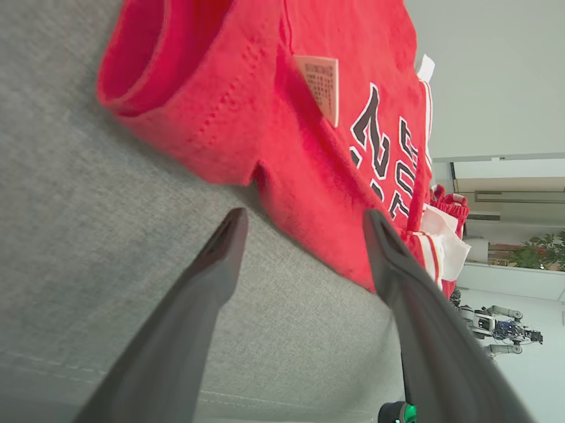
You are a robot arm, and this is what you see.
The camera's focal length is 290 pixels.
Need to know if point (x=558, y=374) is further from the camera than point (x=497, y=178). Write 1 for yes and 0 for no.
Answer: 0
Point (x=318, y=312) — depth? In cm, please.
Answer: 21 centimeters
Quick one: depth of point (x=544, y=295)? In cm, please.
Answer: 266 centimeters
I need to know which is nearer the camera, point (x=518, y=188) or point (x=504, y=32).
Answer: point (x=504, y=32)
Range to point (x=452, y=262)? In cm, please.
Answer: 27 centimeters
